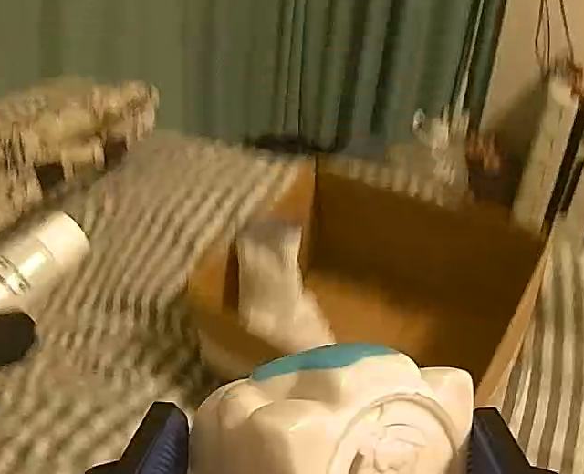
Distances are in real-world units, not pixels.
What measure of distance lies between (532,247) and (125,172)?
541mm

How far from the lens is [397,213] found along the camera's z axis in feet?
1.580

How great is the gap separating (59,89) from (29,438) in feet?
2.032

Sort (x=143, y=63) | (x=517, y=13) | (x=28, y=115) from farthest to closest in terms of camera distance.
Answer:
(x=517, y=13), (x=143, y=63), (x=28, y=115)

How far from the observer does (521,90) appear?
79.98 inches

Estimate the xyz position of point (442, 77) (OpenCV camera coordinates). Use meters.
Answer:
(0.608, -0.664, 2.197)

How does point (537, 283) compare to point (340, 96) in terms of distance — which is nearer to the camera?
point (537, 283)

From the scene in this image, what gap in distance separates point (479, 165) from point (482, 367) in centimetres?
160.2

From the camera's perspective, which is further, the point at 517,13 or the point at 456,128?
the point at 456,128

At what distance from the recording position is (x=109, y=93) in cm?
72.5

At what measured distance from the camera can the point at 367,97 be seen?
2.358 meters

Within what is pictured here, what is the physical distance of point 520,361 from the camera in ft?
1.456

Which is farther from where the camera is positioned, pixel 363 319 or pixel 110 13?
pixel 110 13

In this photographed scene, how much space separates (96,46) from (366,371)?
1469mm

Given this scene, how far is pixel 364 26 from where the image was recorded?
221.9 centimetres

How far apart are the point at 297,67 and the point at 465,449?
244.3cm

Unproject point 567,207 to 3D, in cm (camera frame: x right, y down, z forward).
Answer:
(91.1, -10.8, 171.8)

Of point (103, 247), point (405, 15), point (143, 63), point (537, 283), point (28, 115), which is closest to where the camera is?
point (537, 283)

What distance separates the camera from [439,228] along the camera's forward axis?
464 millimetres

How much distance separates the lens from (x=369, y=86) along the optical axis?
232.7cm

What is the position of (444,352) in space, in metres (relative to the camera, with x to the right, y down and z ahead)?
(0.129, 0.097, 0.459)

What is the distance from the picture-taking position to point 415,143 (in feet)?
5.590

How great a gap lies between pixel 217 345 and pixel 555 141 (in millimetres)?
1572
